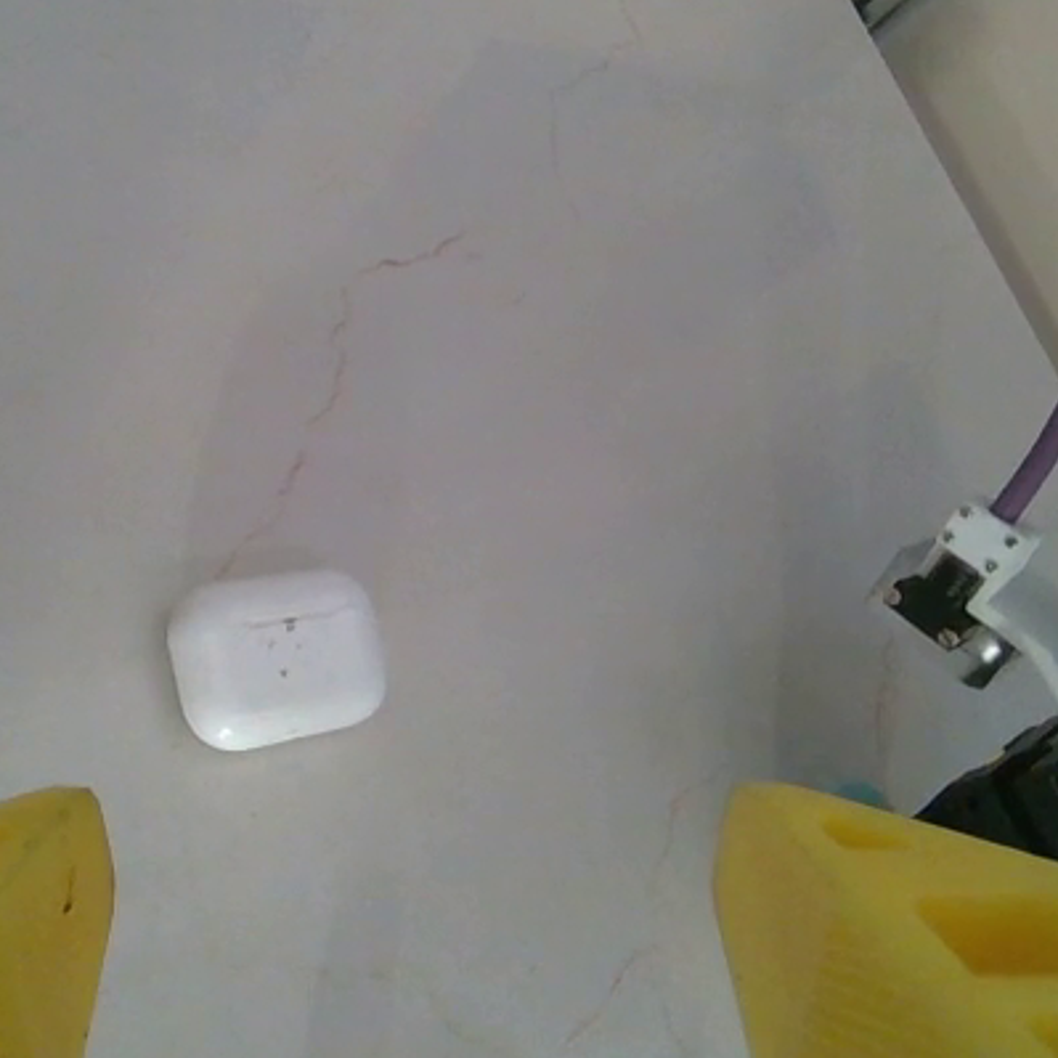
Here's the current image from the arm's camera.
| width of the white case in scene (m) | 0.057 |
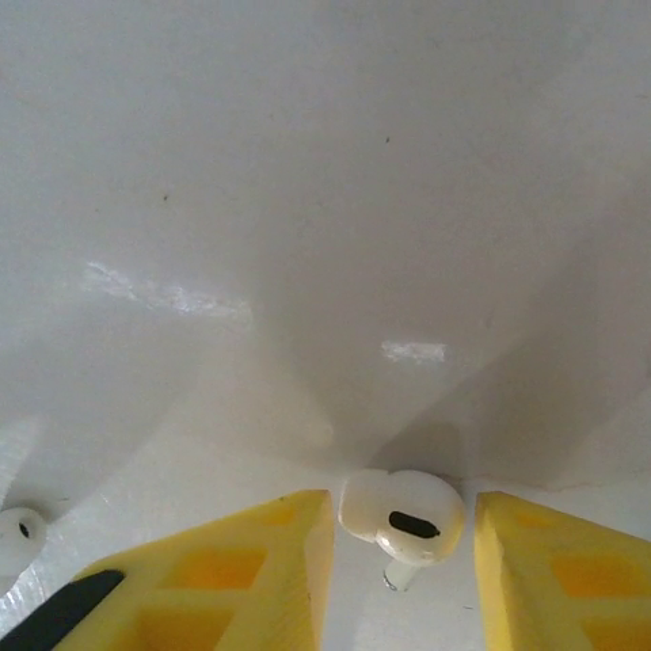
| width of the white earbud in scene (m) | 0.017 |
